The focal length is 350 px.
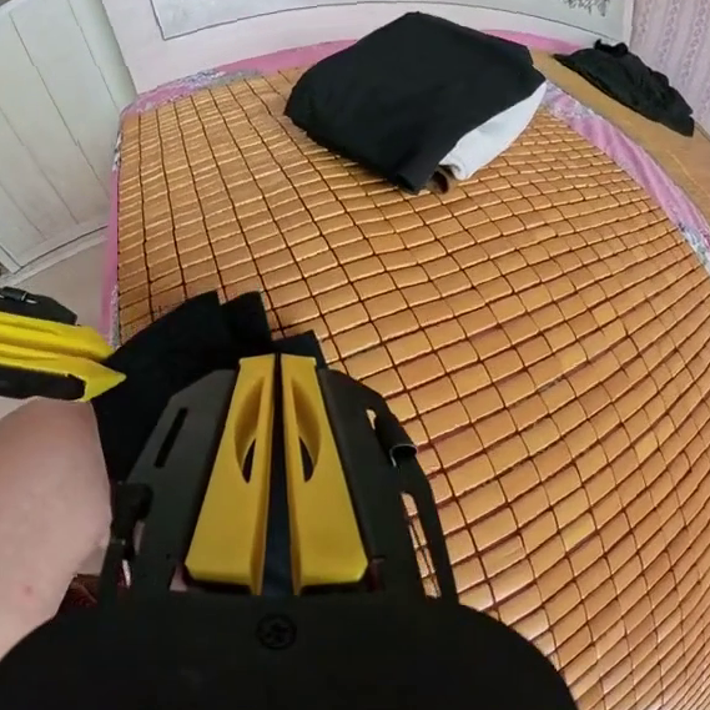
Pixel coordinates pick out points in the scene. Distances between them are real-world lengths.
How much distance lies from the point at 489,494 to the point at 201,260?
35.9cm

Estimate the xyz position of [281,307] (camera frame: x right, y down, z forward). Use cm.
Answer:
(-6.9, -4.5, 32.4)

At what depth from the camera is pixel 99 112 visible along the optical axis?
71.5 cm

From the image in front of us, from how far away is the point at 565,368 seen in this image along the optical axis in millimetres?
318

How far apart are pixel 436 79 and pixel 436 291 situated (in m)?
0.28

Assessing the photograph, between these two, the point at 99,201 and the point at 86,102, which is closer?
the point at 86,102

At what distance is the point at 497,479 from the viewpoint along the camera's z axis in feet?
0.88

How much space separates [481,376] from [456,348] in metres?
0.03

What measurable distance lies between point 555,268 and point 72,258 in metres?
1.50

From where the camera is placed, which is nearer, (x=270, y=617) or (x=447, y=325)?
(x=270, y=617)

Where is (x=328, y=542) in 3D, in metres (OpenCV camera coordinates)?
(-0.004, 0.037, 0.064)

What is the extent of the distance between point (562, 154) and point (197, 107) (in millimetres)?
656

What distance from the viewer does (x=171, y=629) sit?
0.126 ft

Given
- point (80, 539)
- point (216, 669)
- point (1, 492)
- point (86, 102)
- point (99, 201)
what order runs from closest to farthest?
point (216, 669) → point (1, 492) → point (80, 539) → point (86, 102) → point (99, 201)

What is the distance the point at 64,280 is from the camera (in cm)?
99.0

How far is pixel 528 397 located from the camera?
1.002ft

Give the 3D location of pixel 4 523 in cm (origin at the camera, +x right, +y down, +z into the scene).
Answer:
(-27.9, 14.3, 16.8)

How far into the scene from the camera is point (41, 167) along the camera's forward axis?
0.74 m

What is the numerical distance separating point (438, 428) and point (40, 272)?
1546mm

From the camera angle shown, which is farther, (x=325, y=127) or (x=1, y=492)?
(x=325, y=127)

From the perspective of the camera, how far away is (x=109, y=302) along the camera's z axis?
31.8cm

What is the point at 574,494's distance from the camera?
26.7cm

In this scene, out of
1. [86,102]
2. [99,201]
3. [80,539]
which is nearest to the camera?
[80,539]
